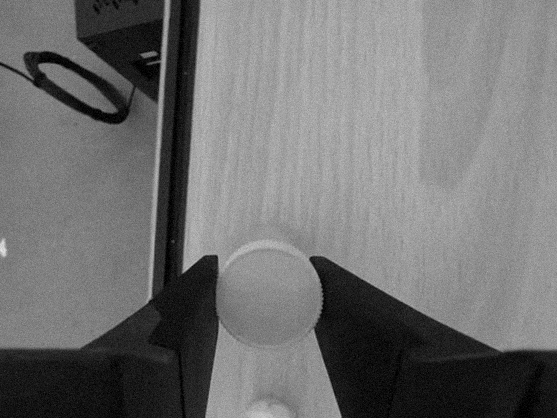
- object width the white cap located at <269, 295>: 0.026 m
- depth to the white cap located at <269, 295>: 0.089 m
